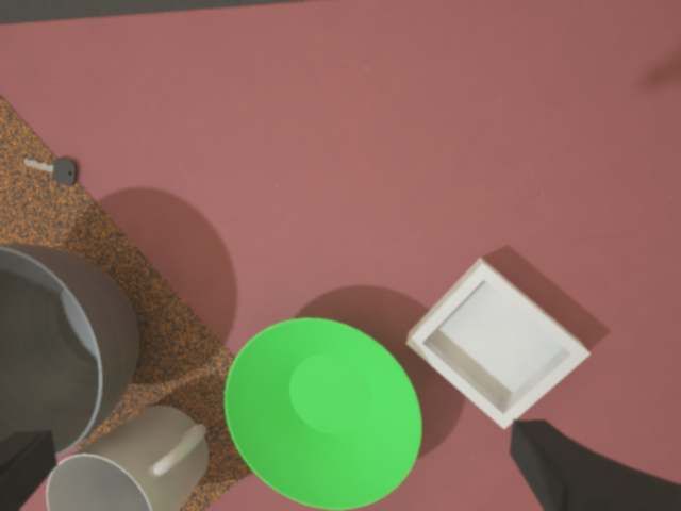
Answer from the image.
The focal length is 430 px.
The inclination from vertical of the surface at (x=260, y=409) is 49 degrees.
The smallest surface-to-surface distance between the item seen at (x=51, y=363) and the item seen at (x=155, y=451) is 0.5 cm.
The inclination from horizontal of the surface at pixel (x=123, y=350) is 78 degrees.
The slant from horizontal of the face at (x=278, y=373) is 39 degrees.
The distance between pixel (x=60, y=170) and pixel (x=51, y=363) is 18.1 cm.
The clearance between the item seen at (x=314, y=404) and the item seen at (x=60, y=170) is 22.2 cm.
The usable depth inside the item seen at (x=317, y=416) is 3.6 cm.
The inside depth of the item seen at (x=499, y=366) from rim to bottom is 1.6 cm.
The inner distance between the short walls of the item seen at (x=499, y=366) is 7.7 cm.
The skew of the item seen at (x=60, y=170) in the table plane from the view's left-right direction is 13 degrees.
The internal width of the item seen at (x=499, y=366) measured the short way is 6.4 cm.
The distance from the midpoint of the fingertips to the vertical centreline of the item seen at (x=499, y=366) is 9.0 cm.
